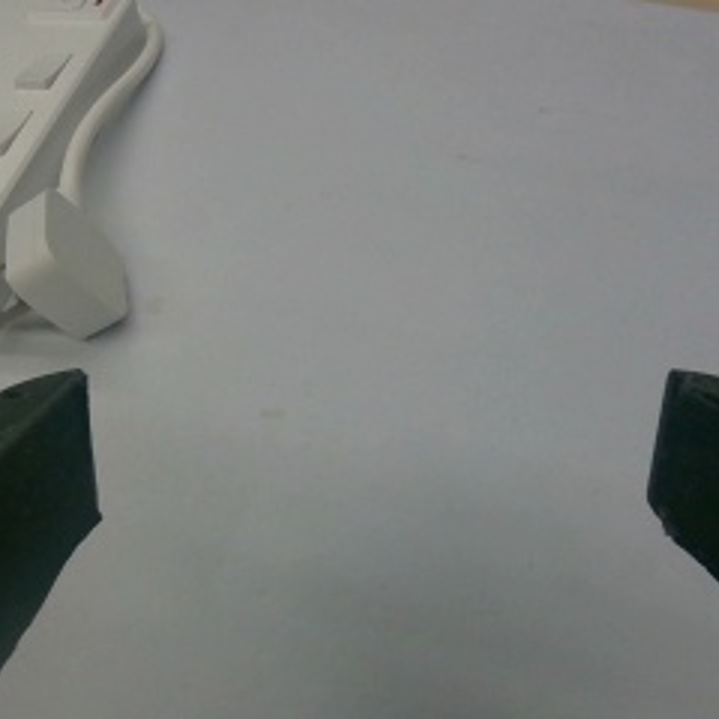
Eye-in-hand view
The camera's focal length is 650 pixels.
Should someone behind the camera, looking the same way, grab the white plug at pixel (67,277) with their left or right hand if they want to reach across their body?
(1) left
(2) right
(2)
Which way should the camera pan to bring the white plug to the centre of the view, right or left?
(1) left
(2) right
(1)
